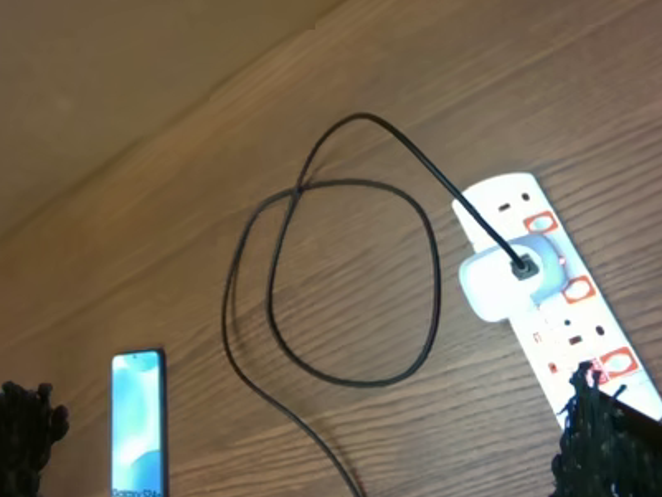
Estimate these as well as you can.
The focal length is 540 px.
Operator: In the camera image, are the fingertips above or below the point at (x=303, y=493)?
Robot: above
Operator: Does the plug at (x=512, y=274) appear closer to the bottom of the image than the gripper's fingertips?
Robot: no
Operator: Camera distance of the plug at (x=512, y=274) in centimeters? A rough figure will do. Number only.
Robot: 37
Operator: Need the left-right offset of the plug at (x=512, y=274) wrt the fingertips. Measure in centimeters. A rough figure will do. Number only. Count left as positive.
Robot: -14
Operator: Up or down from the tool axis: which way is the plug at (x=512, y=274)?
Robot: down
